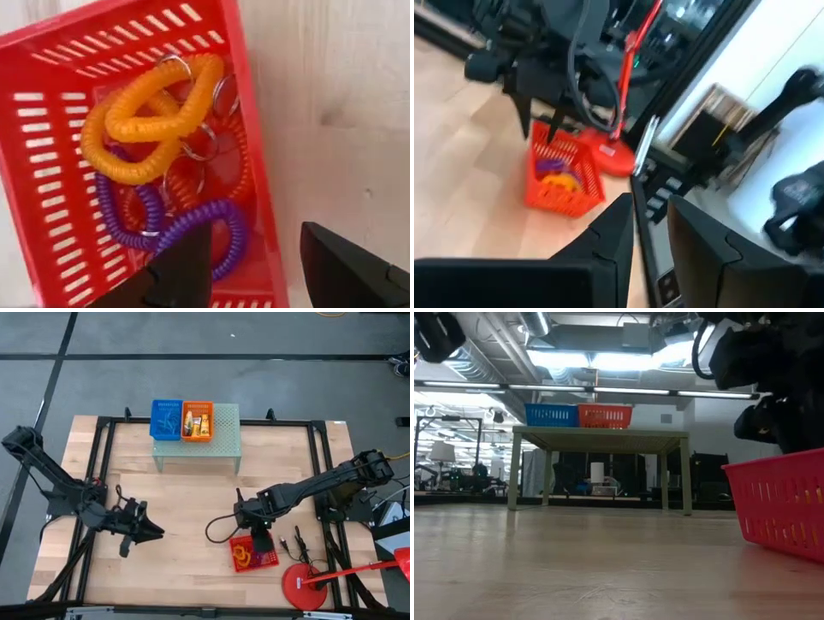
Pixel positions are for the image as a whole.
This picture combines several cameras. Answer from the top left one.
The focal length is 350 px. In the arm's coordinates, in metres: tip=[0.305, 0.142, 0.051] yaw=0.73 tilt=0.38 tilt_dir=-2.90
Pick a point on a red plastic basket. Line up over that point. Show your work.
Red plastic basket: pixel (29, 180)
Spot straight below the gripper: (262, 237)
Offset right in the image ≈ -0.107 m
Offset up in the image ≈ 0.009 m
Image right, in the arm's axes = (cos(yaw), sin(yaw)) = (cos(0.73), sin(0.73)) = (0.745, 0.667)
Image up, in the arm's axes = (-sin(yaw), cos(yaw)) = (-0.667, 0.745)
Move = offset right * image right + offset up * image up = -0.107 * (0.745, 0.667) + 0.009 * (-0.667, 0.745) = (-0.086, -0.065) m
New position = tip + move = (0.305, 0.142) + (-0.086, -0.065) = (0.219, 0.077) m
Distance to move = sqrt((-0.086)^2 + (-0.065)^2) = 0.108 m
Lined up before moving (within 0.02 m)? 0.108 >= 0.02, so no
